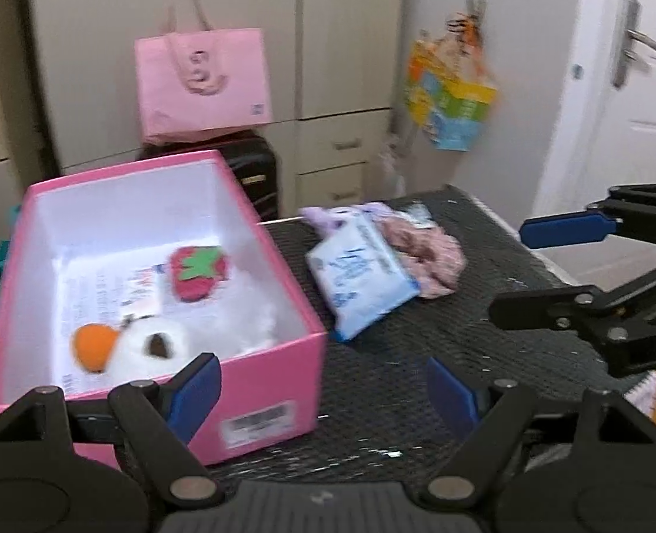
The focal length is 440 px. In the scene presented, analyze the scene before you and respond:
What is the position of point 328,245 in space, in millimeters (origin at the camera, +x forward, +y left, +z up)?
(465, 0, 23)

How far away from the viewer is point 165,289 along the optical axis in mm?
412

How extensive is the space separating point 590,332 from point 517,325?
4.1 centimetres

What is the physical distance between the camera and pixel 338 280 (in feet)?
1.403

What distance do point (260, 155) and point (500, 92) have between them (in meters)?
0.613

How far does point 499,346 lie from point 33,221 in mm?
470

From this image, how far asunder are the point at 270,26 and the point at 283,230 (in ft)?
2.644

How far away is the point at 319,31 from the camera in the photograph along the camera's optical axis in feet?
3.705

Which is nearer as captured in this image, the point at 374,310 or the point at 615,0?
the point at 374,310

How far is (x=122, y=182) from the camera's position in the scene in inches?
16.50

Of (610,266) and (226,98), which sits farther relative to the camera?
(610,266)

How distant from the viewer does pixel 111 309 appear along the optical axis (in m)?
0.398

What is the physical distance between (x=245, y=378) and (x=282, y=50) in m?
1.099

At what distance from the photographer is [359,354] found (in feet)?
1.259

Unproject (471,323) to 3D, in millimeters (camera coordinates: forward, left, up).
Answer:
(418, -142, -57)

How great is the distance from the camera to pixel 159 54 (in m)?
0.905

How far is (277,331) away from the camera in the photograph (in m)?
0.317

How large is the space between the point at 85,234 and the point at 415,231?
36.1cm

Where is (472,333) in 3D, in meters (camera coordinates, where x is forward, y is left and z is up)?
(0.407, -0.140, -0.065)

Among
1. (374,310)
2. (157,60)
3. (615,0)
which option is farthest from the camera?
(157,60)

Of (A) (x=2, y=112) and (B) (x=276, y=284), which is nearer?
(B) (x=276, y=284)

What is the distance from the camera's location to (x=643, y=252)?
127.0 cm

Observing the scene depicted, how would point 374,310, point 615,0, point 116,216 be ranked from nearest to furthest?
1. point 374,310
2. point 116,216
3. point 615,0
